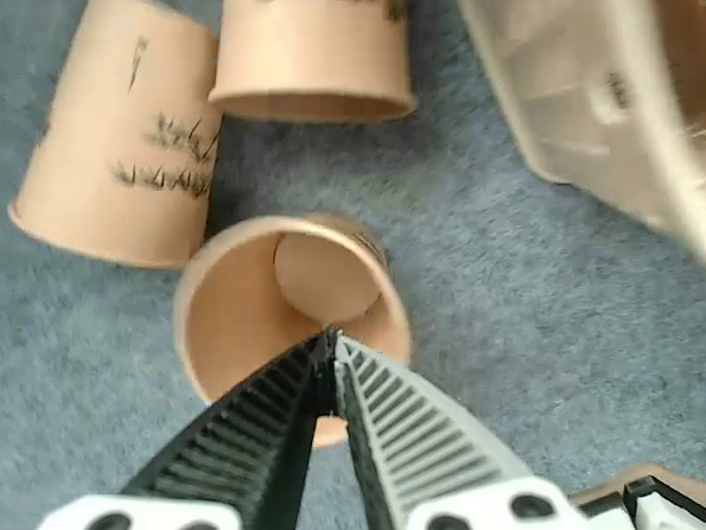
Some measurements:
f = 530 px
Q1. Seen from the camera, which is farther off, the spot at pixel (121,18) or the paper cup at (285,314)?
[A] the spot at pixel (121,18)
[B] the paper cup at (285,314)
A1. [B]

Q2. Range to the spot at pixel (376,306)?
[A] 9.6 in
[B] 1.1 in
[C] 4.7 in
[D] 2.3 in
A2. [A]

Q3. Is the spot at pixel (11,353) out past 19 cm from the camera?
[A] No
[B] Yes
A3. [B]

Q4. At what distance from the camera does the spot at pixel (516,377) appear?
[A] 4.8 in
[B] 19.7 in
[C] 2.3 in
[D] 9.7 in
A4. [D]

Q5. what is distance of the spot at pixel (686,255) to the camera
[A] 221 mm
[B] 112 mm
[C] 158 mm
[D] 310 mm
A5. [A]

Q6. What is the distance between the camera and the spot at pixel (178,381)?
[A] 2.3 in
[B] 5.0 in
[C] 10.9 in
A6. [C]

